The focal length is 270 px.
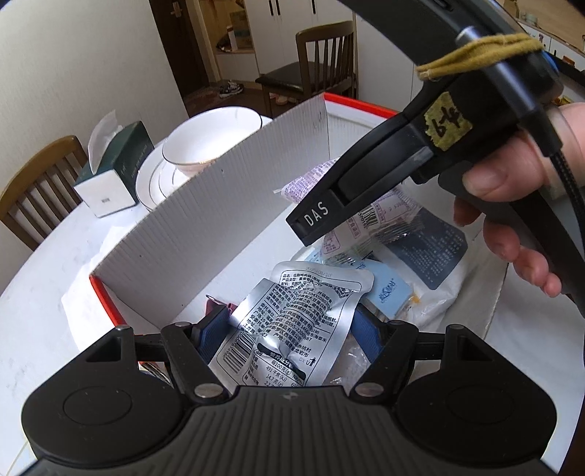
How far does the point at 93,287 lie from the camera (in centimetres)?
15.0

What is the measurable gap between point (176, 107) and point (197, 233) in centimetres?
112.4

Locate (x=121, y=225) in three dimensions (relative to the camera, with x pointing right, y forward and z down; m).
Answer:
(-0.240, 0.338, -0.027)

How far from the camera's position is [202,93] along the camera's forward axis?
2.498 m

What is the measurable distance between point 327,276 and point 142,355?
4.03 inches

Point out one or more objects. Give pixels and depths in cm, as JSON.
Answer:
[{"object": "silver packet", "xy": [293, 322], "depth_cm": 12.6}]

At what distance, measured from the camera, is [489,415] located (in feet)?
0.132

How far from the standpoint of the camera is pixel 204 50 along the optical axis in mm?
2266

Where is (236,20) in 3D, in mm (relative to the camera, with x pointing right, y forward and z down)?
(-489, 1860, -2049)

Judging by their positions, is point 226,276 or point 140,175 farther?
point 140,175

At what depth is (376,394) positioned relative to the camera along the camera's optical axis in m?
0.057

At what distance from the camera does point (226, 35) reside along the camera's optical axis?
6.818ft

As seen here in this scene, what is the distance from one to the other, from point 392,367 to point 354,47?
1.986 m

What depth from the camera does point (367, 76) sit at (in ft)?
5.189

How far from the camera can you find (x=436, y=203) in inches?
9.93

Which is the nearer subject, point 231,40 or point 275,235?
point 275,235

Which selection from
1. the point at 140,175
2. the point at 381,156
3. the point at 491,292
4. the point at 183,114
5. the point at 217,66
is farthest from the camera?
the point at 217,66
